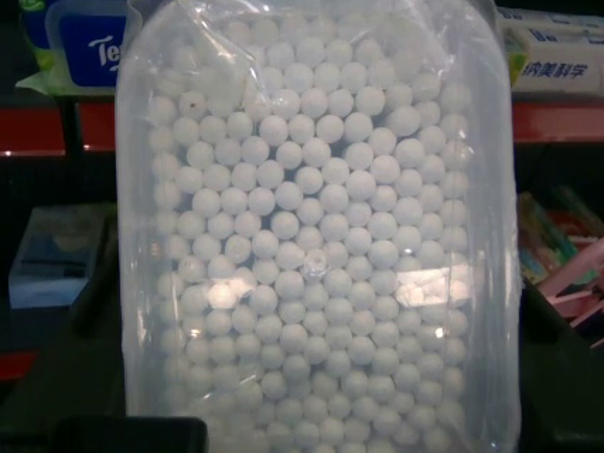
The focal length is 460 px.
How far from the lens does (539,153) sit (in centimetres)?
99.7

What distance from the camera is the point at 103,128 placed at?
381 mm

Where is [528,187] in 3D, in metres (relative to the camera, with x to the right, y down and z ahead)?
(0.474, -0.083, 1.047)

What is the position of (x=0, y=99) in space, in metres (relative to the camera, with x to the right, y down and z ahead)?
(-0.246, -0.103, 0.359)

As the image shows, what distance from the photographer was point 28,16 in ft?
1.040

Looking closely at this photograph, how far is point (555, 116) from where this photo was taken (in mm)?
519

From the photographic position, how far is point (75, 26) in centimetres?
32.5

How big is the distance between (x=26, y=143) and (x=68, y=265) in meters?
0.365

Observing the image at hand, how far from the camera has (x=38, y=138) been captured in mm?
374

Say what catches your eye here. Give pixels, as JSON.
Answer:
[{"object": "clear cotton swab pack", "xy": [318, 190]}]

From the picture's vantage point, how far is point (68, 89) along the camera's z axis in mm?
360

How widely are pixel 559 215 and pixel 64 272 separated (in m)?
0.941

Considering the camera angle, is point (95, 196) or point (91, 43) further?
point (95, 196)

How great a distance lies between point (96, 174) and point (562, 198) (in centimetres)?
93.2

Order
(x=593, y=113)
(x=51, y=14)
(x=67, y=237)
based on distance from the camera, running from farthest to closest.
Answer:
(x=67, y=237)
(x=593, y=113)
(x=51, y=14)

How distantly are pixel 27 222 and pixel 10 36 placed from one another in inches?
16.76

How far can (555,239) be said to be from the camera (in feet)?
3.096

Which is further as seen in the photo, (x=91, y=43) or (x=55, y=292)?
(x=55, y=292)
